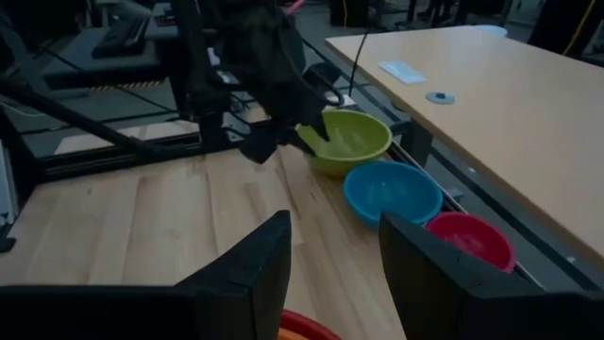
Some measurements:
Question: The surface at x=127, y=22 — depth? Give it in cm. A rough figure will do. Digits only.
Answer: 125

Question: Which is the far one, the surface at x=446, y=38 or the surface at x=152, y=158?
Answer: surface at x=446, y=38

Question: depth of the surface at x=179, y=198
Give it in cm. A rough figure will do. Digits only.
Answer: 58

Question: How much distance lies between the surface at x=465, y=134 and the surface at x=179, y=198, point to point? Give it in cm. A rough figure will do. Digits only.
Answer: 62

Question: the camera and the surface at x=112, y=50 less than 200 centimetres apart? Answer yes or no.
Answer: Yes.

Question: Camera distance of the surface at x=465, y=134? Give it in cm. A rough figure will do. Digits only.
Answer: 68

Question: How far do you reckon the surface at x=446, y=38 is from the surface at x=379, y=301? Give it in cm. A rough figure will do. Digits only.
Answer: 123

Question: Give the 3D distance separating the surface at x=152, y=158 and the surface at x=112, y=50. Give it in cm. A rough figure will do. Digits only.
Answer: 61

